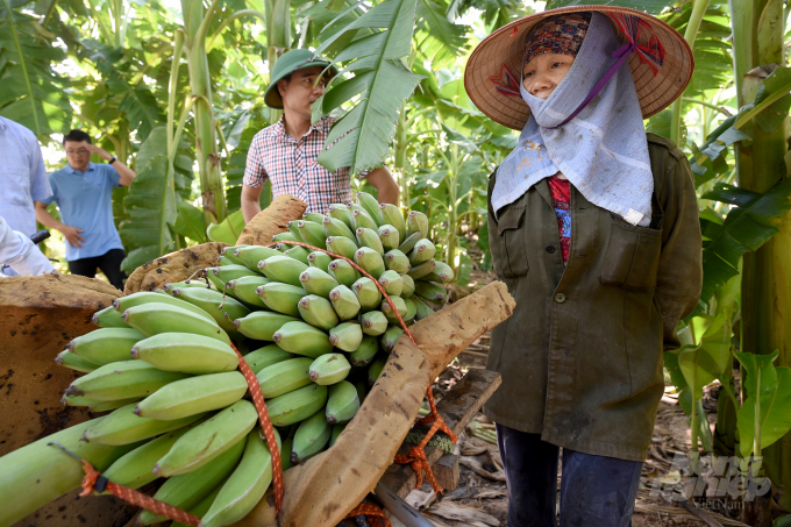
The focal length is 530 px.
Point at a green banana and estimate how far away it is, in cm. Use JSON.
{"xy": [122, 380], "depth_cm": 52.2}
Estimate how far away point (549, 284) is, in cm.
93.6
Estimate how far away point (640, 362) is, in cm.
88.0
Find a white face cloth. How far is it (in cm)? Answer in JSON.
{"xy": [585, 136], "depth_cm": 90.2}
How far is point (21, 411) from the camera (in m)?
0.596
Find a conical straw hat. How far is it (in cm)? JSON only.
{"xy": [513, 59], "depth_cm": 109.3}
